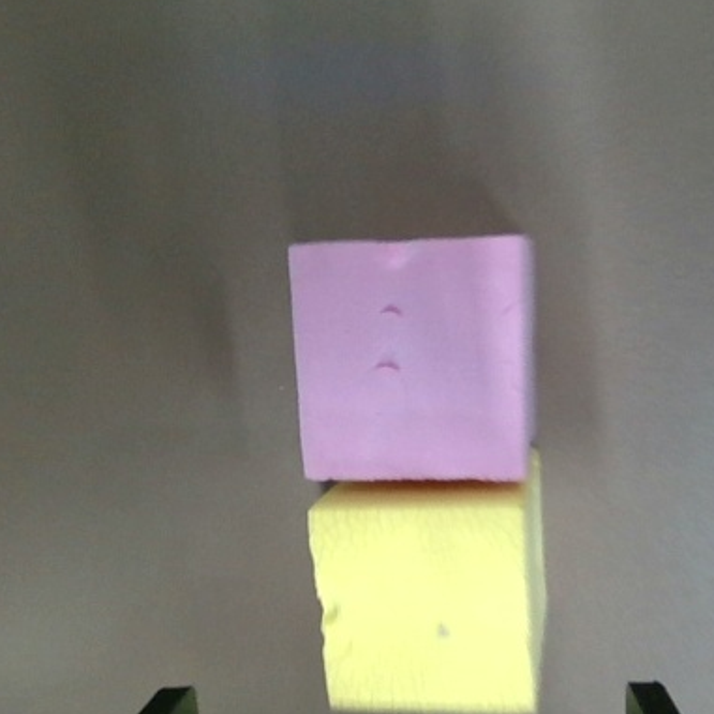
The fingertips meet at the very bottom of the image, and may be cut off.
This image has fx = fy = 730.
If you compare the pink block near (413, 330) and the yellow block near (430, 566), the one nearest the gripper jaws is the yellow block.
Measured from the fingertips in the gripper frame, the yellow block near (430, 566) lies 0.3 cm right, 2.1 cm up and 2.8 cm forward.
